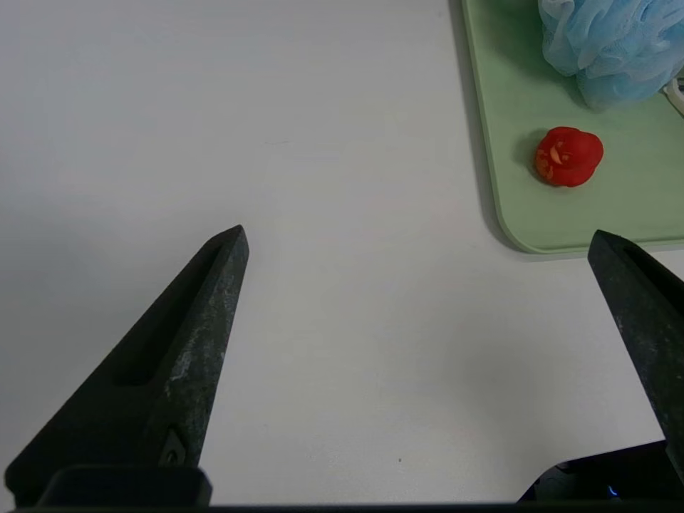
> Work out which of pixel (353, 288) and pixel (546, 71) is closer to the camera.
pixel (353, 288)
> I want to know how far pixel (338, 133) is from the camera. [cm] Round it.
about 32 cm
> Quick check: how far is pixel (106, 350) from pixel (546, 71)? [cm] Round it.
about 37 cm
> Could you estimate how far pixel (166, 36) is from the camera? [cm] Round it.
about 32 cm
> If I drew a straight line from pixel (482, 164) to pixel (8, 340), how long would it be? [cm] Round it.
about 32 cm
